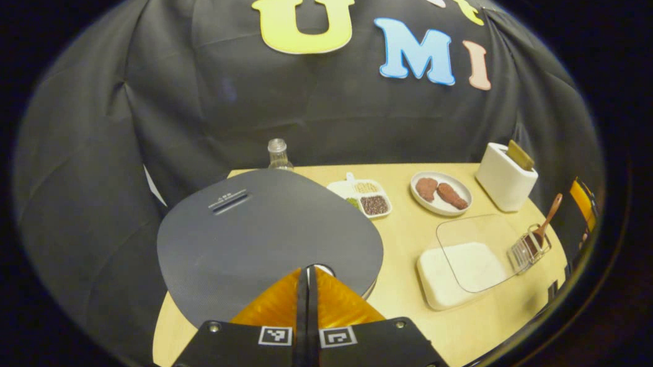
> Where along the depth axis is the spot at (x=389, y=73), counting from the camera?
It's 57.9 centimetres away.
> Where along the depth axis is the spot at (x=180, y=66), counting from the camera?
It's 41.6 centimetres away.
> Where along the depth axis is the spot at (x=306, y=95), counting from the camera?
It's 60.1 centimetres away.
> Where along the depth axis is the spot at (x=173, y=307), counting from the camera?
It's 23.0 centimetres away.
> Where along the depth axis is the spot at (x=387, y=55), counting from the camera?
It's 53.5 centimetres away.
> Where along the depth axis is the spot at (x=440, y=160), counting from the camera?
It's 83.9 centimetres away.
